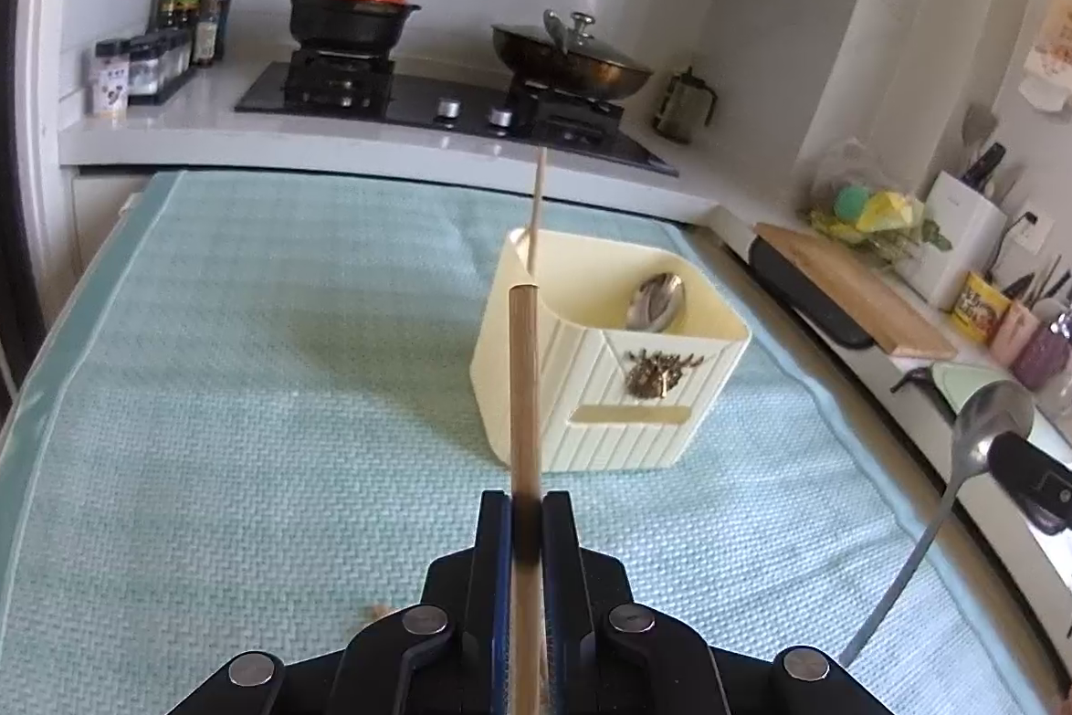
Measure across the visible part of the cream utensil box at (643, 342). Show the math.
Actual span ≈ 17.8 cm
Opposite edges: (640, 246), (648, 468)
Span in the image = √((648 - 640)² + (468 - 246)²) = 222 px
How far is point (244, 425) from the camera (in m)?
0.349
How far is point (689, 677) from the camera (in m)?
0.064
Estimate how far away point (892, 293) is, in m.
0.764
